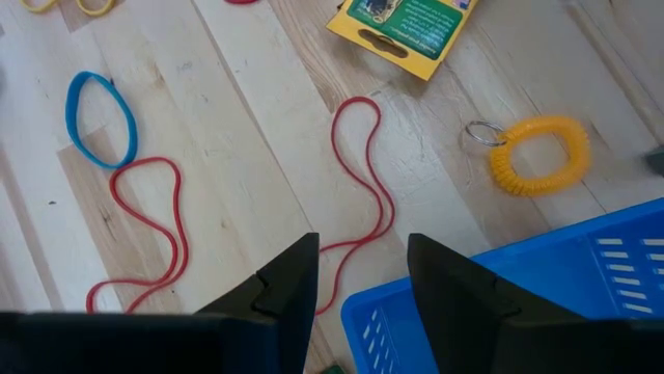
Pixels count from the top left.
Hey, quick question: would the yellow coil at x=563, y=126 be narrow enough for the gripper if the fingers open to 3.8 cm? True or false?
=> False.
To get to the blue basket at x=588, y=265, must the yellow-green crayon box at x=407, y=29 move right or left in the picture?
=> right
Horizontal direction for moving the yellow coil to the yellow-green crayon box at x=407, y=29? (left/right)
=> left
Assuming the blue basket at x=588, y=265 stays put, should the yellow-green crayon box at x=407, y=29 be carried down or up in the picture to reach it?
=> down
